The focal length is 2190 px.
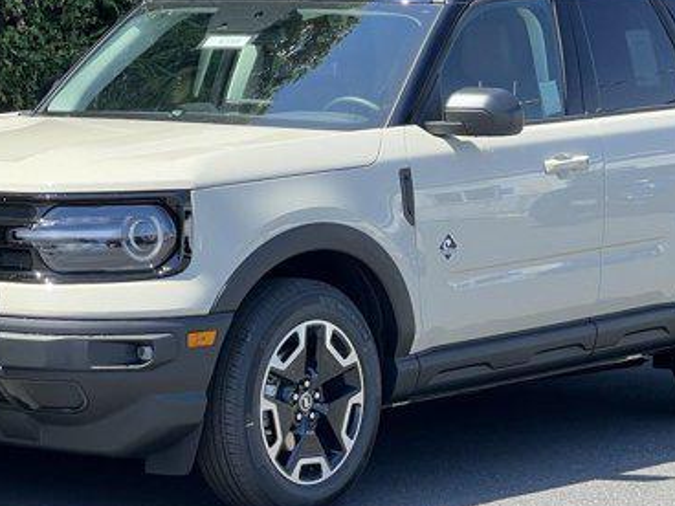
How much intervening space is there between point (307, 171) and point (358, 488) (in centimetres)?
124

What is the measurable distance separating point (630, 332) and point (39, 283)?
2.65 m

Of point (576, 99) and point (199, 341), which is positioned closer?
point (199, 341)

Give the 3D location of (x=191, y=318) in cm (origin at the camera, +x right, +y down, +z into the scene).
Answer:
(-45, 20, 674)

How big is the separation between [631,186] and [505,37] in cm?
78

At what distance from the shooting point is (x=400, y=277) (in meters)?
7.42

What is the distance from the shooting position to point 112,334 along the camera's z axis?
6659 mm

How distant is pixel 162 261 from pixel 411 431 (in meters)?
2.26

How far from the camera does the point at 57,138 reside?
7452mm

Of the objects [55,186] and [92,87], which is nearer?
[55,186]

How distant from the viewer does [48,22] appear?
34.3 feet

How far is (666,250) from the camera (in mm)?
8537

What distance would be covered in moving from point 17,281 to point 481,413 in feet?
9.63

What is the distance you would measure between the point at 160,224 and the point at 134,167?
0.69 feet

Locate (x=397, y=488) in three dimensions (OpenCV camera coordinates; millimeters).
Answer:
(209, 829, 7701)

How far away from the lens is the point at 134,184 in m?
6.74

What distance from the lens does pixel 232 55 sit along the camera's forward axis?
8030mm

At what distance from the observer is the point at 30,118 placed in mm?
8253

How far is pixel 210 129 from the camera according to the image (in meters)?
7.50

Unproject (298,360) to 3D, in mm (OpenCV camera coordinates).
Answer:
(-129, 350, 7130)
